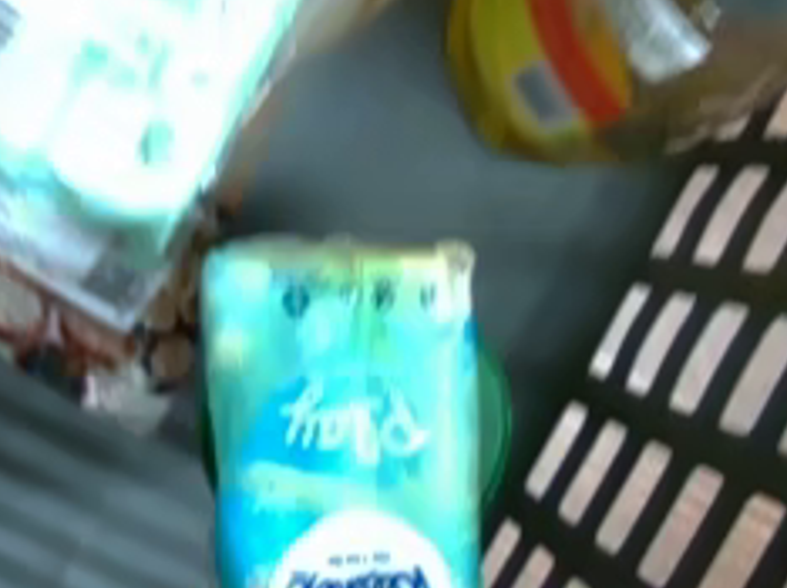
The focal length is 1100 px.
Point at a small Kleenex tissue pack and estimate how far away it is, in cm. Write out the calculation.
Pixel: (338, 334)
Endpoints: (217, 446), (476, 436)
Span in the image = sqrt((476 - 217)**2 + (446 - 436)**2) = 259 px
Physical span ~ 4.8 cm
Distance from the camera = focal length * physical span / span in the image = 1100 * 4.8 / 259 = 20.4 cm
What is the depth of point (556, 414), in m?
0.303
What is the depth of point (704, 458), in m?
0.232
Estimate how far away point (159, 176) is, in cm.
24.5
